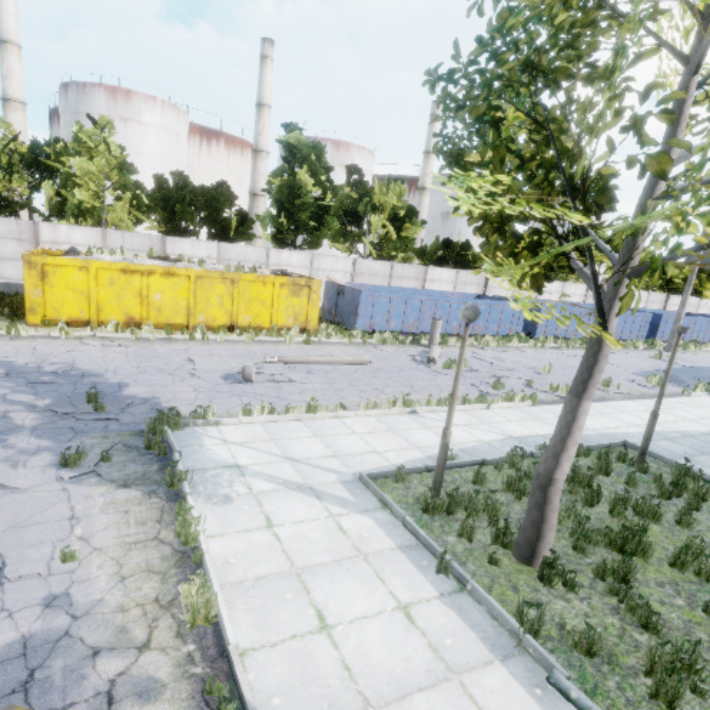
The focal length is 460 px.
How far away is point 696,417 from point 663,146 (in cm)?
1404

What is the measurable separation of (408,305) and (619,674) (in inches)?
818

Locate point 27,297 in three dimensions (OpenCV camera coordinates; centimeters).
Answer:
(-1197, -209, 1648)

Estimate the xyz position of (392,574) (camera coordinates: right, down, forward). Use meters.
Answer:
(0.50, 2.92, 5.95)

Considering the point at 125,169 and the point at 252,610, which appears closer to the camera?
the point at 252,610

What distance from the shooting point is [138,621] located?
183 inches

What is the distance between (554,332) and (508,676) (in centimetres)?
2875

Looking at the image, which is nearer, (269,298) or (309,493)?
(309,493)

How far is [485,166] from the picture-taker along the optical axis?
6259 millimetres

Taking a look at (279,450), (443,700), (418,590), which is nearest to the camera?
(443,700)

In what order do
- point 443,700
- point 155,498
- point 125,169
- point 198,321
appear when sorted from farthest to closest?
point 125,169 > point 198,321 > point 155,498 > point 443,700

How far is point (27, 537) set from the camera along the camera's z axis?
18.7ft

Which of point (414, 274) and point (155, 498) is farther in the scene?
point (414, 274)

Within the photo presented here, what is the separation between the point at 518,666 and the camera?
15.7 feet

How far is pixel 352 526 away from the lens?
693 centimetres

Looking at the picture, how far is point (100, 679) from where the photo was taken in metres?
3.99

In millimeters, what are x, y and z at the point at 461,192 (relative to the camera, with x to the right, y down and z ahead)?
(950, -1448, 4227)

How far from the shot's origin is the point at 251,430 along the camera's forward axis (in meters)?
10.0

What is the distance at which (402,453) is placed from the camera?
9.86m

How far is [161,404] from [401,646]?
8.17 m

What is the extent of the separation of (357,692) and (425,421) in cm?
815

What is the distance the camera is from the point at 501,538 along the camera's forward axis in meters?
6.89

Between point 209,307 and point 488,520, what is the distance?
15496 mm
